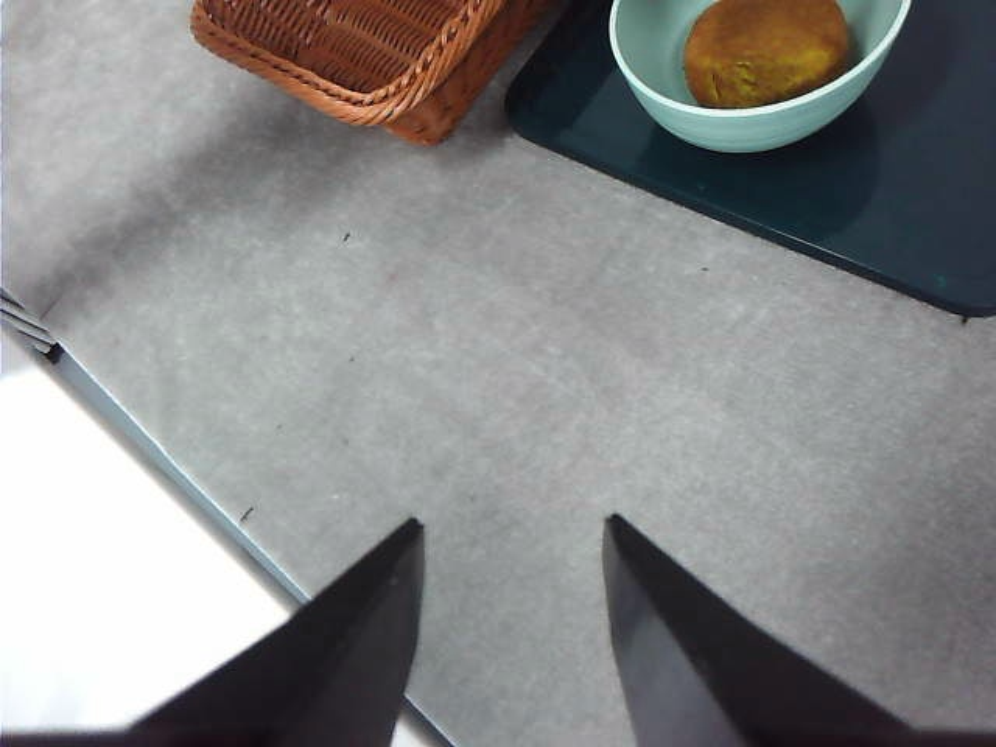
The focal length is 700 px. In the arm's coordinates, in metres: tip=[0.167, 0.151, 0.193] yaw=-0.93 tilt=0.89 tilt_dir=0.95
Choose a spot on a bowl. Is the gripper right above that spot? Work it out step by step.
Bowl: pixel (648, 30)
Spot straight below the gripper: (667, 638)
Error right in the picture ≈ 0.023 m (measured parallel to the ground, though from here the point appears left of the landing spot)
Error up in the picture ≈ 0.263 m
Picture right, in the arm's axes = (cos(yaw), sin(yaw)) = (cos(-0.93), sin(-0.93)) = (0.598, -0.802)
Picture up, in the arm's axes = (-sin(yaw), cos(yaw)) = (0.802, 0.598)
Move = error right × picture right + error up × picture up = 0.023 × (0.598, -0.802) + 0.263 × (0.802, 0.598) = (0.225, 0.139) m
Goal = tip + move = (0.167, 0.151) + (0.225, 0.139) = (0.392, 0.290) m
Length of the move = √(0.225² + 0.139²) = 0.264 m
Lined up (within 0.02 m)? 0.264 ≥ 0.02, so no
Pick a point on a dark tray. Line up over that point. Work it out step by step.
Dark tray: pixel (887, 195)
Spot straight below the gripper: (667, 638)
Error right in the picture ≈ 0.111 m
Error up in the picture ≈ 0.176 m
Picture right, in the arm's axes = (cos(yaw), sin(yaw)) = (cos(-0.93), sin(-0.93)) = (0.598, -0.802)
Picture up, in the arm's axes = (-sin(yaw), cos(yaw)) = (0.802, 0.598)
Move = error right × picture right + error up × picture up = 0.111 × (0.598, -0.802) + 0.176 × (0.802, 0.598) = (0.208, 0.016) m
Goal = tip + move = (0.167, 0.151) + (0.208, 0.016) = (0.375, 0.167) m
Length of the move = √(0.208² + 0.016²) = 0.209 m
Lined up already (within 0.02 m)? 0.209 ≥ 0.02, so no
